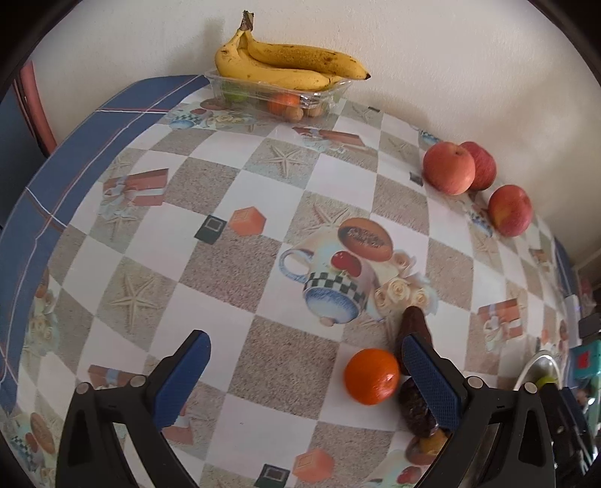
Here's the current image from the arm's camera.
Next, the distance between the surface at (168,387) and the surface at (423,187). A rough figure will do.
=> 301 millimeters
Compare the surface at (398,388) with the surface at (239,118): which one is closer to the camera?
=> the surface at (398,388)
Is the surface at (168,387) more distant from the camera than 30 millimeters?
=> yes
Please tell me the depth of the surface at (417,437) as seen from the camera. A rough figure will do.
=> 135 millimeters
Do you think the surface at (260,120) or the surface at (162,285) is closer to the camera?
=> the surface at (162,285)
